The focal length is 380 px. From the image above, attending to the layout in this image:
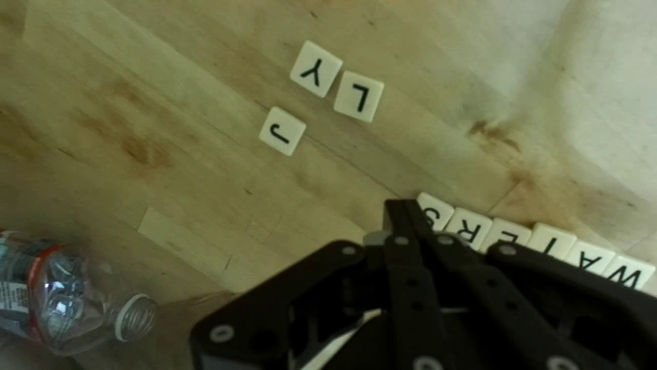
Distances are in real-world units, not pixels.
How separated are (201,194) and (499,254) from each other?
160 millimetres

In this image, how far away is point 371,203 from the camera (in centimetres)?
19.5

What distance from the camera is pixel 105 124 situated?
209mm

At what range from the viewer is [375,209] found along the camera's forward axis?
0.196 meters

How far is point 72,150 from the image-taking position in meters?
0.221

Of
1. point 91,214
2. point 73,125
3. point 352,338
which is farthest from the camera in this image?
point 91,214

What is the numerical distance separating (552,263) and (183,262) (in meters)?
0.207

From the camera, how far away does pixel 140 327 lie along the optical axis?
0.757 feet

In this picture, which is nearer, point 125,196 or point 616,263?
point 616,263

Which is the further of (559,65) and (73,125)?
(73,125)

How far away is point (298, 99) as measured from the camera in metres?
0.180

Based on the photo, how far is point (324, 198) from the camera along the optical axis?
199mm

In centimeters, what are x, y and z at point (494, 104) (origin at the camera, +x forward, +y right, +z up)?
(16.3, 7.0, 3.5)

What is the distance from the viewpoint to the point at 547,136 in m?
0.163

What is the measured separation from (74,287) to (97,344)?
0.133 feet

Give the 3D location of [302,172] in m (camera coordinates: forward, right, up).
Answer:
(0.196, -0.015, 0.007)

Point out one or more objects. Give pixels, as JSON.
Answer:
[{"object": "clear bottle", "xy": [66, 302]}]

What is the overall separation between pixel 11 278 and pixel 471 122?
0.258m
